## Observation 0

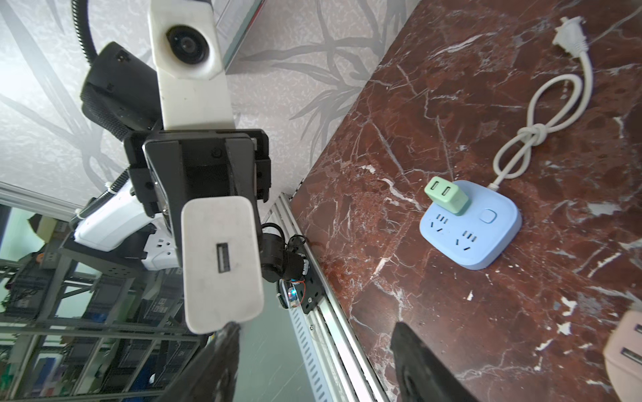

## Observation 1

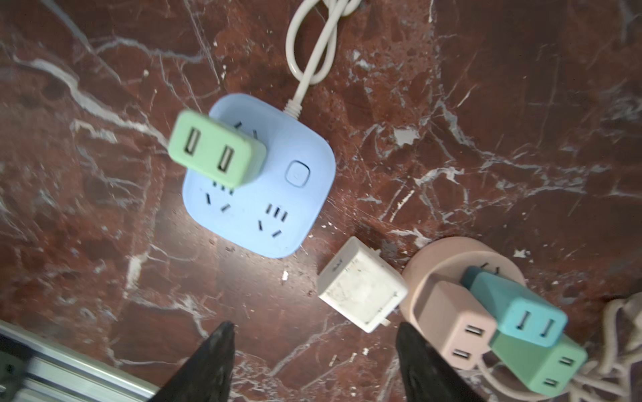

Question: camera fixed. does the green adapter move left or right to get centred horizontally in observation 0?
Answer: left

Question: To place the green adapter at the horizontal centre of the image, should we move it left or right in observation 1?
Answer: right

